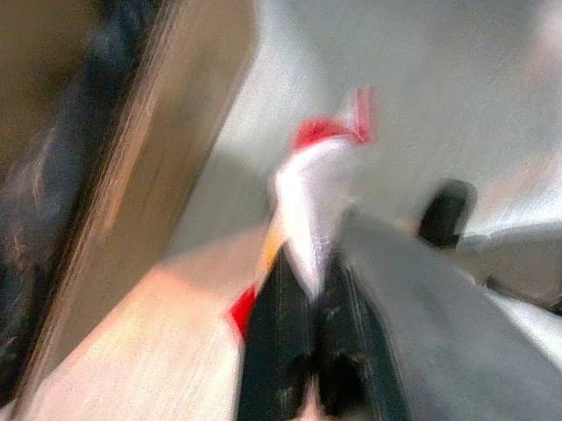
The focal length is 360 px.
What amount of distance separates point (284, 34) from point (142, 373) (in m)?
0.616

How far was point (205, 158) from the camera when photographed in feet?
1.879

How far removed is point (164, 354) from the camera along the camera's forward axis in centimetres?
61.5

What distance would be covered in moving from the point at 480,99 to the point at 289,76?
305 mm

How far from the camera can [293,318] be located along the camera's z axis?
72 millimetres

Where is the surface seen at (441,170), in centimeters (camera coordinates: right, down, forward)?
(25.6, -6.3, 58.3)

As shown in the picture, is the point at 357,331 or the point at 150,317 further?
the point at 150,317

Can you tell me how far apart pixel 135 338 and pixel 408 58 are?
64.8 centimetres

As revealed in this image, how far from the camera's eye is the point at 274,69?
1.834ft

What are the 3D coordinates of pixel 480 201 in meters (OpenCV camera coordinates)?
(0.322, -0.013, 0.586)

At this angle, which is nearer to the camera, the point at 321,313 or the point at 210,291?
the point at 321,313

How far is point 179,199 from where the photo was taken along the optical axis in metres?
0.541

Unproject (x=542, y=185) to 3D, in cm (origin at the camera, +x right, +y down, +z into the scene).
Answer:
(41.8, -3.9, 57.8)

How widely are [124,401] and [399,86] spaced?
2.349ft

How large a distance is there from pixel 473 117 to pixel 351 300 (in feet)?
1.944

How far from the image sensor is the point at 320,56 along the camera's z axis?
0.552 meters

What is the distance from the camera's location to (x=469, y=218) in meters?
0.586

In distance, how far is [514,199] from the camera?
22.95 inches

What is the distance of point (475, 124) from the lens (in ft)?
1.867

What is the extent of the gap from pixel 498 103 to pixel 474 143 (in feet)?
0.228
